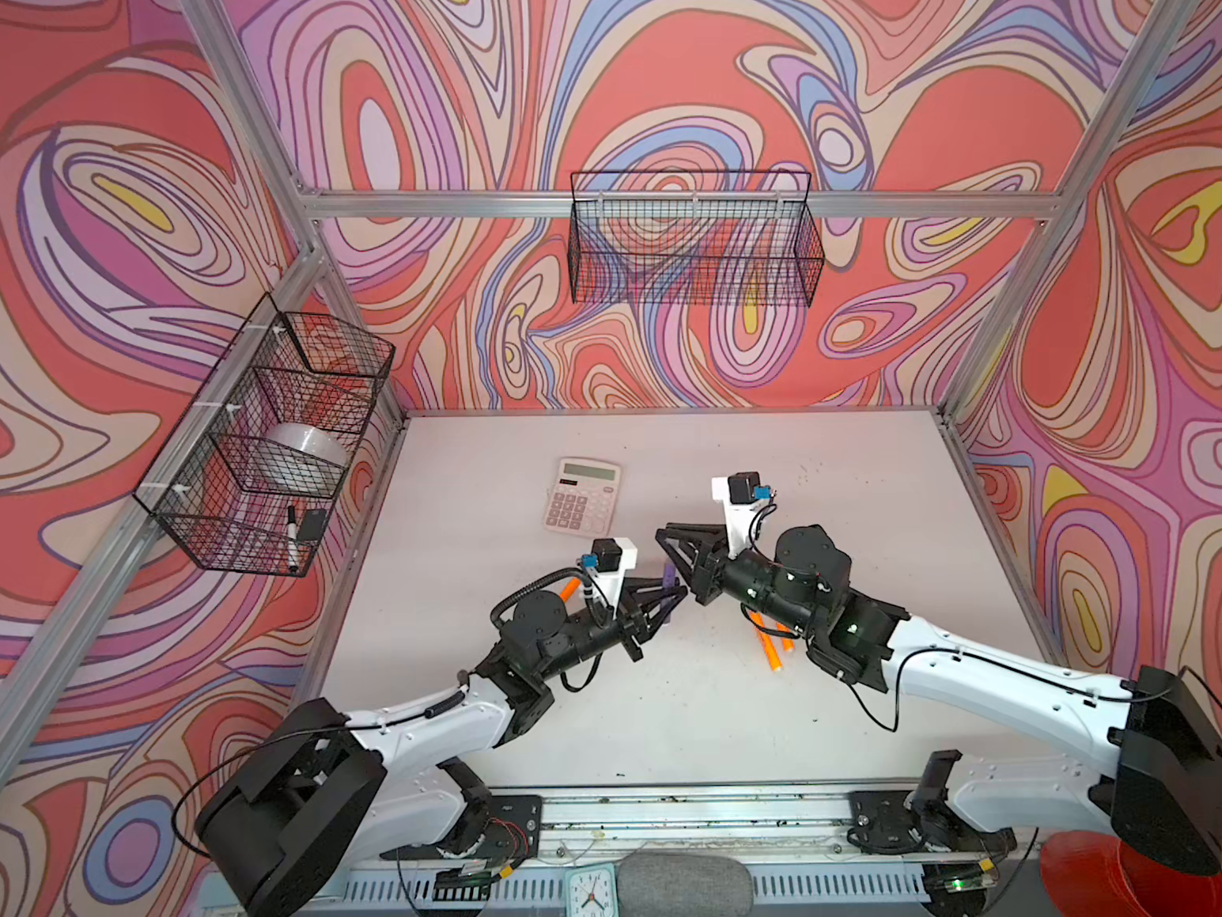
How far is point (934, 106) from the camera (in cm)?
84.8
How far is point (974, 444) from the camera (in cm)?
122.2
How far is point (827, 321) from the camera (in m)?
1.140
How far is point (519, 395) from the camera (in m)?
1.242
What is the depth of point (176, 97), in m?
0.707
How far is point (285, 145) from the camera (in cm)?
85.7
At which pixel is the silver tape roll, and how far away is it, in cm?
(319, 445), 74.6 cm
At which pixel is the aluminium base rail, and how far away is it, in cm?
(777, 824), 76.0 cm
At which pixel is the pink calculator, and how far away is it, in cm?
(580, 500), 106.3 cm
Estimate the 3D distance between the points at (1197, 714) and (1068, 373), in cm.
63.9
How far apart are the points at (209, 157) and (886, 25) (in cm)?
91.4
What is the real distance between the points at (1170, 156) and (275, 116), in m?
1.228
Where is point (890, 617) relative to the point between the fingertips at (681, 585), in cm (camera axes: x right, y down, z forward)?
19.7, -0.4, -17.4
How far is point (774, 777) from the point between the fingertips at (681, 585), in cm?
30.6
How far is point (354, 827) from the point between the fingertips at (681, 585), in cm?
42.4
